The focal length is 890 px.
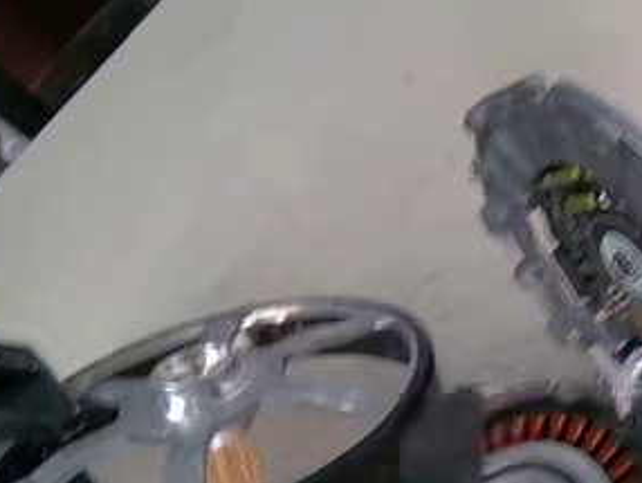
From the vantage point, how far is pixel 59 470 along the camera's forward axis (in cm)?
17.2

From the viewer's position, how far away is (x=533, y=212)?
19.4 cm

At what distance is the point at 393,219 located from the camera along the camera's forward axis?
345 millimetres

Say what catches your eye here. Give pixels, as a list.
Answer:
- spoked rotor [203,434]

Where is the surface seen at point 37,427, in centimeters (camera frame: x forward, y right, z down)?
(17.6, -5.3, 3.6)

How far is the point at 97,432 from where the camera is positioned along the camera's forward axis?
18.2cm

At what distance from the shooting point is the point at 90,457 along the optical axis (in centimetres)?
17.6

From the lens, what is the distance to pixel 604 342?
19.5 cm

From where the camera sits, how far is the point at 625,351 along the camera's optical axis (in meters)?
0.19

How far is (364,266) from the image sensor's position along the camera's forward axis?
0.34m
